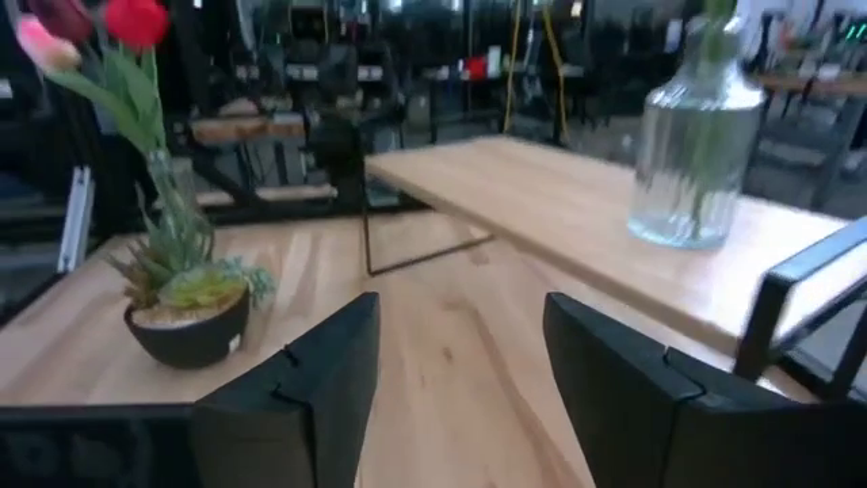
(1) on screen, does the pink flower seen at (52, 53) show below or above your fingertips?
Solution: The pink flower seen at (52, 53) appears above the fingertips in the photo.
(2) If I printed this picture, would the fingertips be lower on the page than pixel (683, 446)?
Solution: No.
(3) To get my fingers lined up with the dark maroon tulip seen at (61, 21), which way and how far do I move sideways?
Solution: Something like 12.2 in left.
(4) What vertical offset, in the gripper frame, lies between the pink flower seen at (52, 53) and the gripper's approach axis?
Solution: Moving 2.8 in up aligns it.
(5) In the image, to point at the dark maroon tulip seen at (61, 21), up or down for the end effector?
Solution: The answer is up.
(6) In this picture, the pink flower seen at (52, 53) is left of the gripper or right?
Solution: It's left for the pink flower seen at (52, 53).
